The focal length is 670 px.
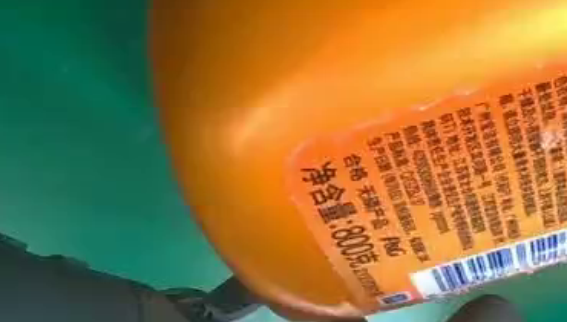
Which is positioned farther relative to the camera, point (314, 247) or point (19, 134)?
point (19, 134)

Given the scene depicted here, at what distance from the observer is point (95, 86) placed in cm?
17.6

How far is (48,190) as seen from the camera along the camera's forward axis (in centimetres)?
22.0

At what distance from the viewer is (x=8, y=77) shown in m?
0.172

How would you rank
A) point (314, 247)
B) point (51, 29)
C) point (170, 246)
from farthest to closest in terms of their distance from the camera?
point (170, 246) → point (51, 29) → point (314, 247)

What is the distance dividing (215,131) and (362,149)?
0.81 inches

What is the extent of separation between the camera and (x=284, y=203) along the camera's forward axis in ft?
0.319

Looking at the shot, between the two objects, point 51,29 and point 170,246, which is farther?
point 170,246

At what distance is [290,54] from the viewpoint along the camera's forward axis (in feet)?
0.289

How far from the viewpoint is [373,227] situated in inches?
3.96

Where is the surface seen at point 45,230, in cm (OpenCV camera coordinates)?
(-8.3, 2.5, 24.2)

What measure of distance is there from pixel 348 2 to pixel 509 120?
0.089 ft

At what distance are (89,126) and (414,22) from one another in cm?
13.0

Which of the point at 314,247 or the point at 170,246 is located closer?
the point at 314,247

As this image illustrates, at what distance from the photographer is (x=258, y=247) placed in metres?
0.102

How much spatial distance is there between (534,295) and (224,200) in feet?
0.864

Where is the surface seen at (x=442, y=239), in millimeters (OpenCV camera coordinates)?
(25, 13, 103)

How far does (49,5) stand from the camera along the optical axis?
0.152 meters

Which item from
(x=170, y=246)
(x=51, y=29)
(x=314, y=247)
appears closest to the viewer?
(x=314, y=247)

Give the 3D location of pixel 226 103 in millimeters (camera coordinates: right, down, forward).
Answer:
(-8, -8, 92)

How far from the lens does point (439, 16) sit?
82mm

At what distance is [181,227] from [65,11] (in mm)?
108
